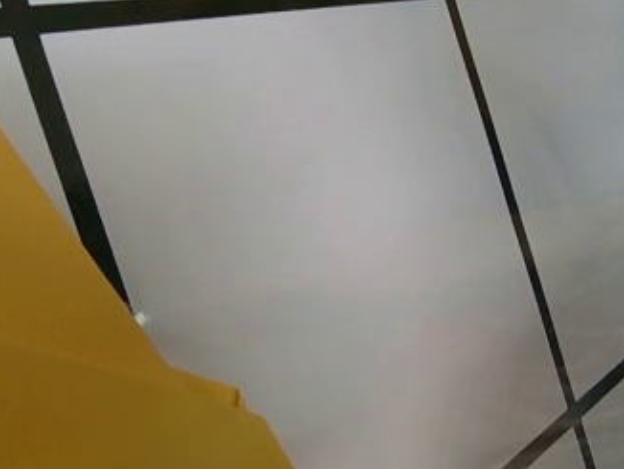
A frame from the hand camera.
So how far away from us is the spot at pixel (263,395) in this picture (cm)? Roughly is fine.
approximately 12 cm
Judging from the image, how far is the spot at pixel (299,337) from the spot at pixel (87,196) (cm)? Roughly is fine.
approximately 4 cm
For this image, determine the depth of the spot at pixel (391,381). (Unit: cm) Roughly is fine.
approximately 14 cm
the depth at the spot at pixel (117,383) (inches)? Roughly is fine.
approximately 4 in
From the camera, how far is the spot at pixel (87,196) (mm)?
approximately 102 mm
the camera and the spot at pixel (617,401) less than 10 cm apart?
no
